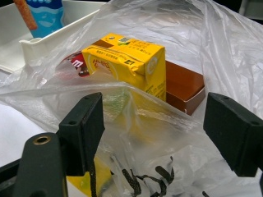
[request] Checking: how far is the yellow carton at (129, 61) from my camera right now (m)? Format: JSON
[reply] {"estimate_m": 0.135}
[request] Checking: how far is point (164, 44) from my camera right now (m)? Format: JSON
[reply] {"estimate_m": 0.320}
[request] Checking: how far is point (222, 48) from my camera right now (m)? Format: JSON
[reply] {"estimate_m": 0.183}
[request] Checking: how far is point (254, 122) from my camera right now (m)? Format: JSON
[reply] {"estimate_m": 0.068}
